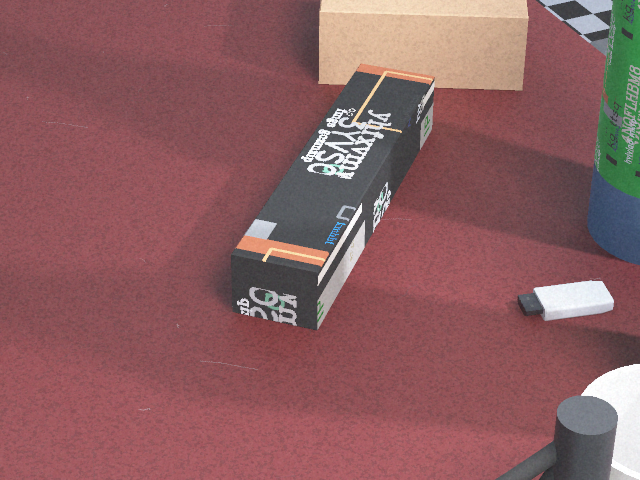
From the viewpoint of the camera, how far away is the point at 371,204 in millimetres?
891

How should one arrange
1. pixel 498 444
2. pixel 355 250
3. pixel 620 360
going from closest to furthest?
pixel 498 444 < pixel 620 360 < pixel 355 250

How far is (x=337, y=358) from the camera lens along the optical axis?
82.0 cm

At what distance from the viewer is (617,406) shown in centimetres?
66.4

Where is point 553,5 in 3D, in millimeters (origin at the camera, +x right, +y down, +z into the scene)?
(398, -400, 2909)

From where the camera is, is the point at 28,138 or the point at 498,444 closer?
the point at 498,444

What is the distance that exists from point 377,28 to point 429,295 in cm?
21.7

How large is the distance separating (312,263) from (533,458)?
0.416m

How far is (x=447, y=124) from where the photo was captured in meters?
1.001

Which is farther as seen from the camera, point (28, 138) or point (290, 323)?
point (28, 138)

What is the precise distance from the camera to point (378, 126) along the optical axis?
3.043 feet

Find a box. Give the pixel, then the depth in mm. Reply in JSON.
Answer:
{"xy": [332, 198], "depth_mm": 868}

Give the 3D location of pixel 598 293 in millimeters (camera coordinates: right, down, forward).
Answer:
(139, 27, 852)

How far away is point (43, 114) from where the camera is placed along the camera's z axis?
3.302 feet

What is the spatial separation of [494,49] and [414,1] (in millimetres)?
56

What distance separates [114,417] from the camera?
0.783 m

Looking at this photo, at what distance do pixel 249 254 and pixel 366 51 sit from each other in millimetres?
238

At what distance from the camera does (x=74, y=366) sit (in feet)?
2.668
